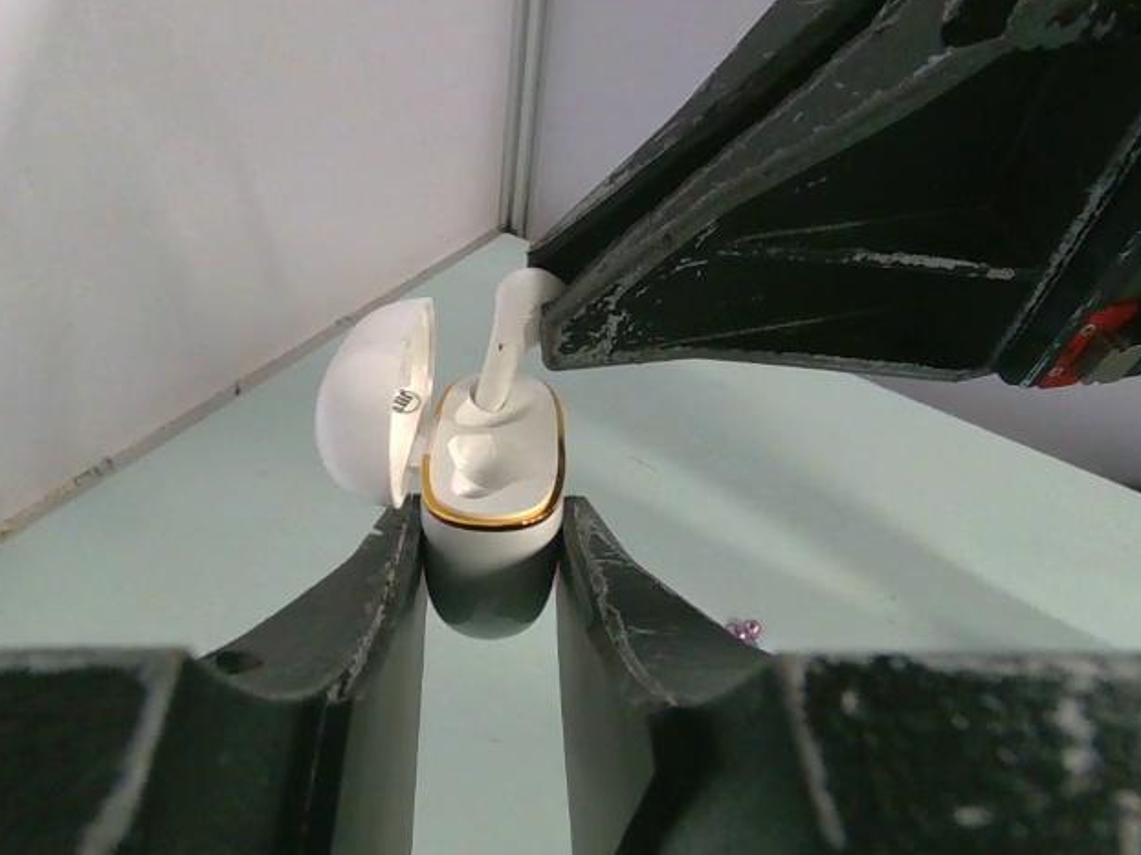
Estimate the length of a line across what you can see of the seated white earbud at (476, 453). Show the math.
Physical span ≈ 3.9 cm
Endpoints: (322, 458), (564, 451)
Span in the image = √((564 − 322)² + (458 − 451)²) = 242 px
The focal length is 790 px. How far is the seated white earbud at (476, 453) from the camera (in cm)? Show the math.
Distance from the camera = focal length × physical span ÷ span in the image = 790 × 3.9 ÷ 242 = 12.7 cm
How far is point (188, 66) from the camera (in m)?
0.544
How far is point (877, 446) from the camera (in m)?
0.690
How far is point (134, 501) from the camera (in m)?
0.588
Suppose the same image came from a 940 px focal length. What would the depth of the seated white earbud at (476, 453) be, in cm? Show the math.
Distance from the camera = focal length × physical span ÷ span in the image = 940 × 3.9 ÷ 242 = 15.1 cm
